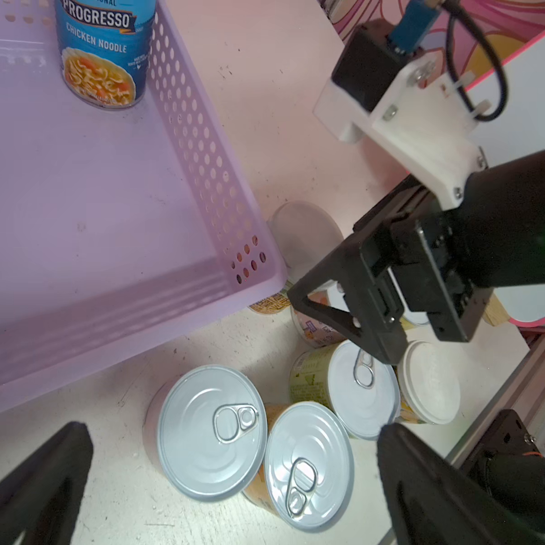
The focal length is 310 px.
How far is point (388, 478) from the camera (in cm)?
9.1
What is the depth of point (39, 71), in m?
0.304
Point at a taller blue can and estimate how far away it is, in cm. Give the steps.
Location: (102, 29)
Opposite edges: (61, 54), (147, 54)
Apparent span = 147 - 61 = 86 px
Physical span: about 7.8 cm
Distance = focal length * physical span / apparent span = 310 * 7.8 / 86 = 28.1 cm
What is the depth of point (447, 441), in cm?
34.6
